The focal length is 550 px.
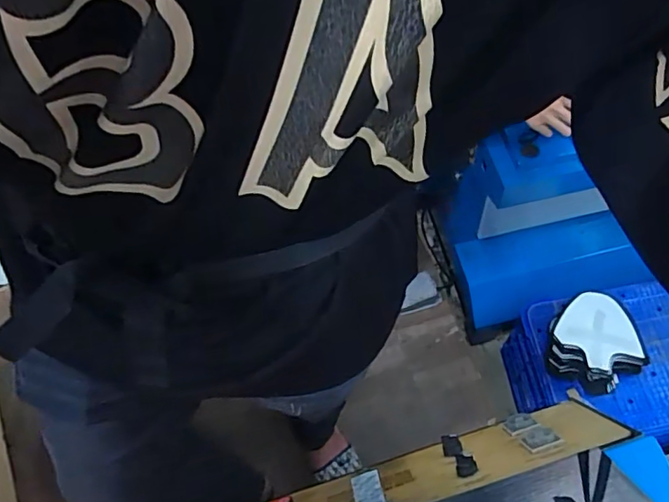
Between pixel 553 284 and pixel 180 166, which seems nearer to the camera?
pixel 180 166

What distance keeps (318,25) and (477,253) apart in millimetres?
1480

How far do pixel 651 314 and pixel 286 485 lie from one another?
1.168 m

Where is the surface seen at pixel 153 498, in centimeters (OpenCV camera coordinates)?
(-25.3, 36.5, 85.6)

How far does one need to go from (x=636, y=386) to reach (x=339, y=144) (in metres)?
1.375

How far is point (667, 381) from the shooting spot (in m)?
1.308

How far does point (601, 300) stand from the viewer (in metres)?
1.327

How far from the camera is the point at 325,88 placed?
0.750 ft

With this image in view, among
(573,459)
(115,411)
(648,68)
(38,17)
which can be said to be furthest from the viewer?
(115,411)

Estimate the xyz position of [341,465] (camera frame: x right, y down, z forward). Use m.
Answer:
(0.028, 0.516, 1.320)

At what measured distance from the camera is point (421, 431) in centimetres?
138.8

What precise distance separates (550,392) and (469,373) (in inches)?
8.41

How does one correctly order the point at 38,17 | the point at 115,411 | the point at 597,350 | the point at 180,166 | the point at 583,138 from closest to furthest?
the point at 38,17 → the point at 583,138 → the point at 180,166 → the point at 115,411 → the point at 597,350

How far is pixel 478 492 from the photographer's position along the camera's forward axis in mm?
526

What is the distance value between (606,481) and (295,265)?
1.196 feet

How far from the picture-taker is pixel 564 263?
1.572m

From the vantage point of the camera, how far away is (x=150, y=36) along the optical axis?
20.7cm

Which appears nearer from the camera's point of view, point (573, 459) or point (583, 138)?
point (583, 138)

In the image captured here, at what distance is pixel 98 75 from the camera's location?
24.4cm

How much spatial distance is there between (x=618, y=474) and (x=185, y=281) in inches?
16.83

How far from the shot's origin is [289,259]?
38.9 centimetres

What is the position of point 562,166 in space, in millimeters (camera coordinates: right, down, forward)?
(484, -178, 1098)

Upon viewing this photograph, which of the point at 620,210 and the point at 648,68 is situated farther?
the point at 620,210
